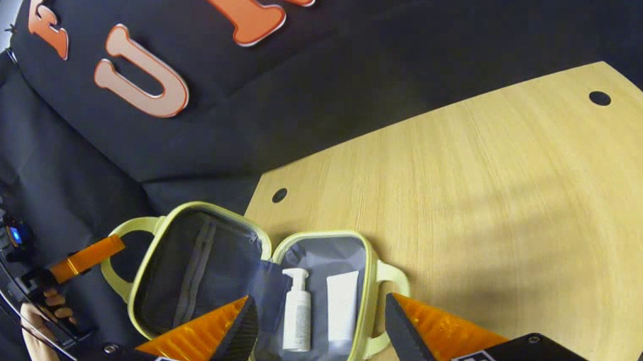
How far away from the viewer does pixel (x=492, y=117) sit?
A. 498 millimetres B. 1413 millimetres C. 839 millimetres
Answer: A
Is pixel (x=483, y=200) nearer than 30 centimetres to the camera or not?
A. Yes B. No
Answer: B
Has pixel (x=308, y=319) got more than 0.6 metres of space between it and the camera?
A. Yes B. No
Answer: B
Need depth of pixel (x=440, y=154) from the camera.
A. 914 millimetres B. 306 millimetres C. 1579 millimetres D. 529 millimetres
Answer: D
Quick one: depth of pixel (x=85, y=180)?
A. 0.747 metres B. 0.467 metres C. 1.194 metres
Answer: A
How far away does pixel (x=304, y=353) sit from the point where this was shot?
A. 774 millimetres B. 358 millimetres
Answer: B
